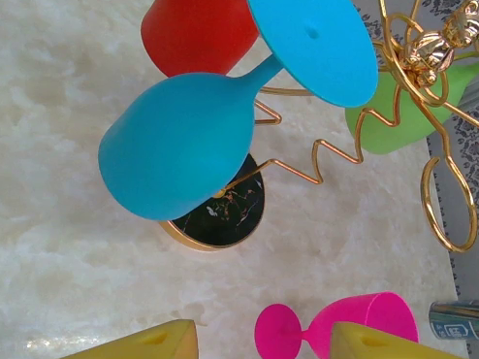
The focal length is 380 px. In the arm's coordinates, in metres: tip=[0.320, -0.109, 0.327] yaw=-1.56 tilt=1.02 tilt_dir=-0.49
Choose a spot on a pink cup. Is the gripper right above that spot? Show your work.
Pink cup: pixel (380, 310)
Spot straight below the gripper: (36, 350)
Error right in the image ≈ 0.273 m
Error up in the image ≈ 0.041 m
Image right, in the arm's axes = (cos(yaw), sin(yaw)) = (cos(-1.56), sin(-1.56)) = (0.011, -1.000)
Image up, in the arm's axes = (-sin(yaw), cos(yaw)) = (1.000, 0.011)
Move = error right · image right + error up · image up = 0.273 · (0.011, -1.000) + 0.041 · (1.000, 0.011) = (0.044, -0.273) m
Goal = tip + move = (0.320, -0.109) + (0.044, -0.273) = (0.364, -0.382) m
Length of the move = √(0.044² + (-0.273)²) = 0.277 m
Lined up (within 0.02 m)? 0.277 ≥ 0.02, so no
